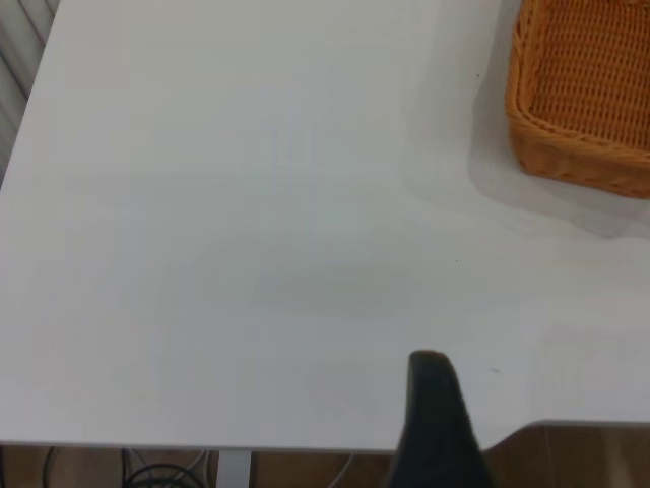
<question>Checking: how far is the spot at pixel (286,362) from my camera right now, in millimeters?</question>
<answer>479</answer>
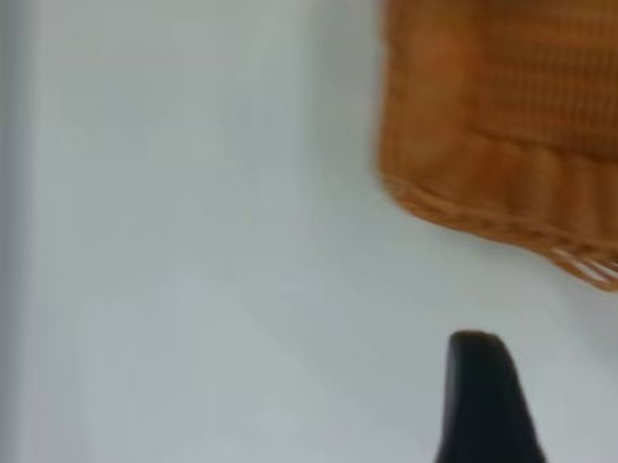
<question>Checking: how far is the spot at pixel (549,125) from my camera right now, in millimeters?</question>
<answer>420</answer>
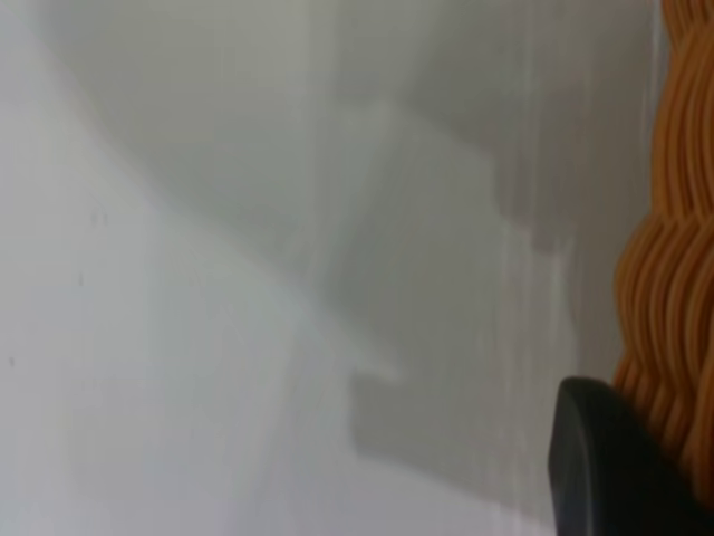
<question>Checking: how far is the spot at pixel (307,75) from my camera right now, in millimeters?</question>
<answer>177</answer>
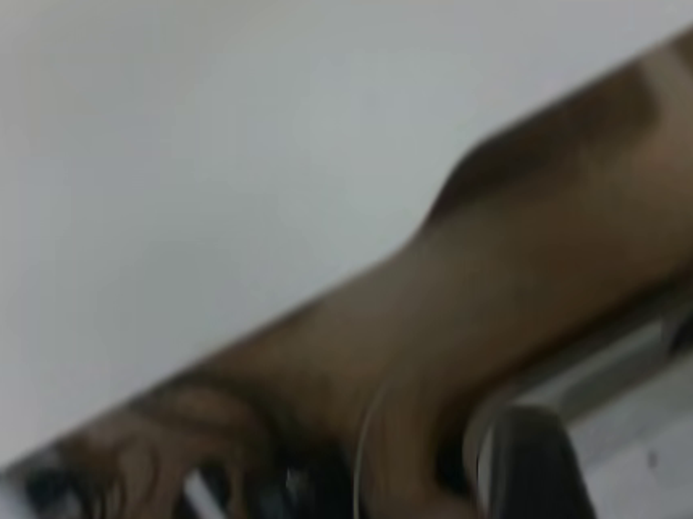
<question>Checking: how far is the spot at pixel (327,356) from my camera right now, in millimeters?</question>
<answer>1255</answer>
